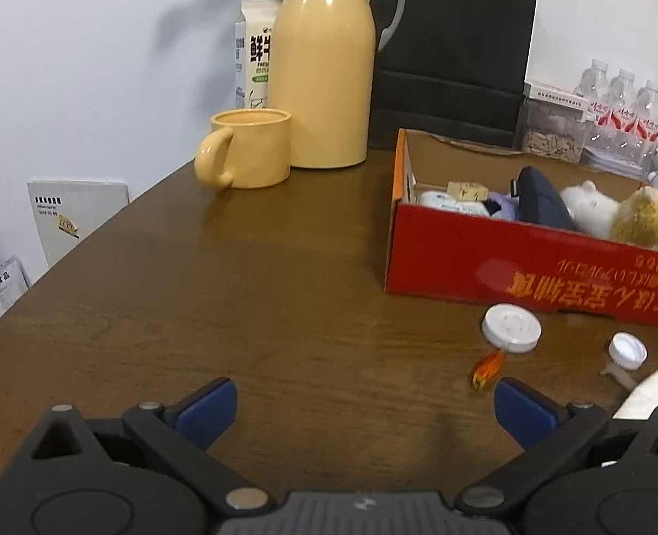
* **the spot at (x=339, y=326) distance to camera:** 10.0 in
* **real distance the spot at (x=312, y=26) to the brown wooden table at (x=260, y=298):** 13.3 in
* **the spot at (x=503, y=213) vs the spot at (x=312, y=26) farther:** The spot at (x=312, y=26)
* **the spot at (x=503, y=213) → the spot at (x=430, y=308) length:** 4.5 in
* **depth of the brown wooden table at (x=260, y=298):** 10.9 in
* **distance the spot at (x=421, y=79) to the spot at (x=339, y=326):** 18.1 in
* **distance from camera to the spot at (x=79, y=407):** 7.3 in
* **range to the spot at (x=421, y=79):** 21.8 in
